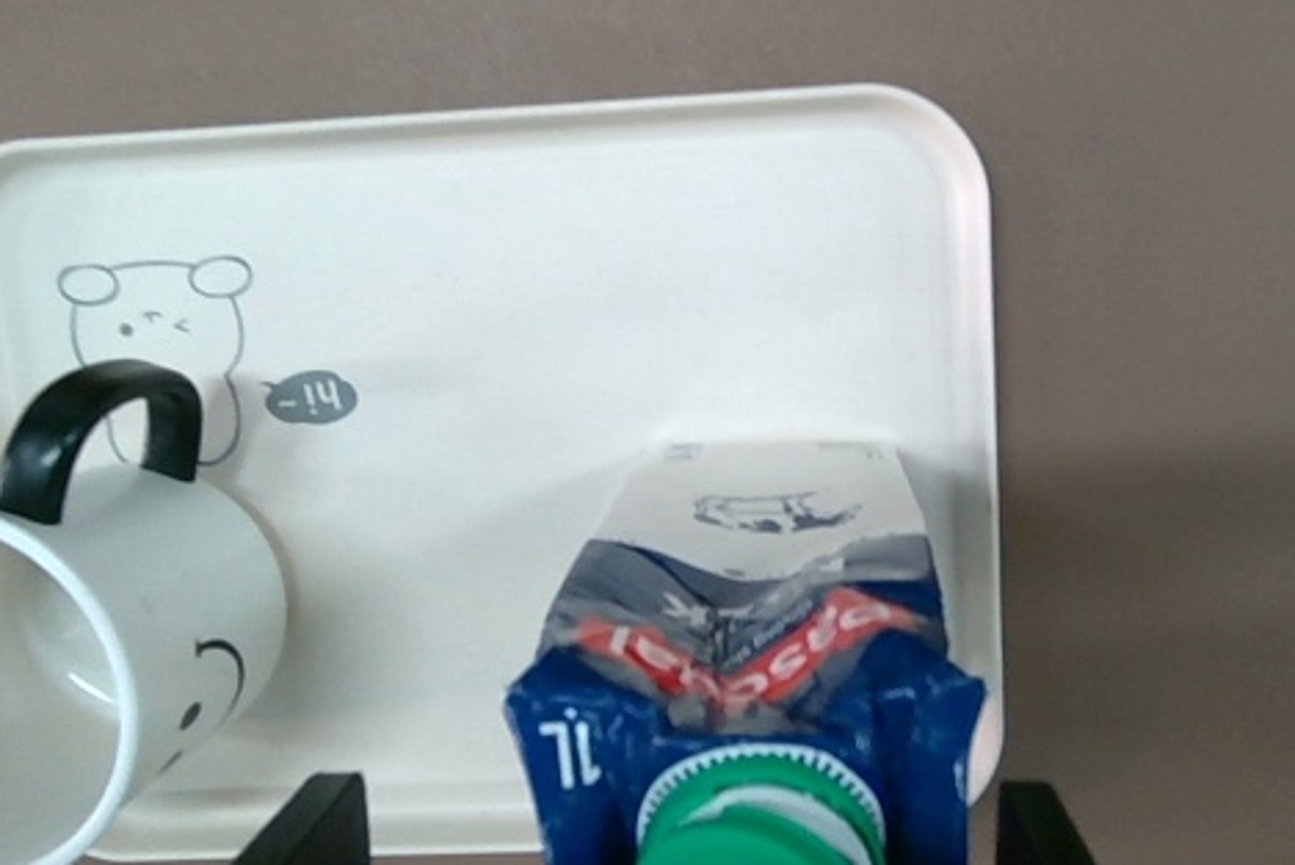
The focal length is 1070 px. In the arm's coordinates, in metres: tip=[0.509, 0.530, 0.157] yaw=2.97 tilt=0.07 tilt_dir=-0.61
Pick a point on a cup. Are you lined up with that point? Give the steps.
Cup: pixel (59, 650)
Where the gripper would land: (693, 808)
Error right in the picture ≈ -0.197 m
Error up in the picture ≈ -0.018 m (as if seen from straight overhead; perspective puts the point's pixel above the landing spot)
Picture right, in the arm's axes = (cos(yaw), sin(yaw)) = (cos(2.97), sin(2.97)) = (-0.985, 0.171)
Picture up, in the arm's axes = (-sin(yaw), cos(yaw)) = (-0.171, -0.985)
Move = error right × picture right + error up × picture up = -0.197 × (-0.985, 0.171) + (-0.018) × (-0.171, -0.985) = (0.197, -0.016) m
Goal = tip + move = (0.509, 0.530) + (0.197, -0.016) = (0.706, 0.514) m
Distance to move = √(0.197² + (-0.016)²) = 0.198 m
Lined up (within 0.02 m)? 0.198 ≥ 0.02, so no
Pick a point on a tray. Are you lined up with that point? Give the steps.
Tray: pixel (440, 319)
Where the gripper would land: (693, 808)
Error right in the picture ≈ -0.091 m
Error up in the picture ≈ 0.076 m
Picture right, in the arm's axes = (cos(yaw), sin(yaw)) = (cos(2.97), sin(2.97)) = (-0.985, 0.171)
Picture up, in the arm's axes = (-sin(yaw), cos(yaw)) = (-0.171, -0.985)
Move = error right × picture right + error up × picture up = -0.091 × (-0.985, 0.171) + 0.076 × (-0.171, -0.985) = (0.077, -0.090) m
Goal = tip + move = (0.509, 0.530) + (0.077, -0.090) = (0.586, 0.440) m
Distance to move = √(0.077² + (-0.090)²) = 0.118 m
Lined up (within 0.02 m)? 0.118 ≥ 0.02, so no
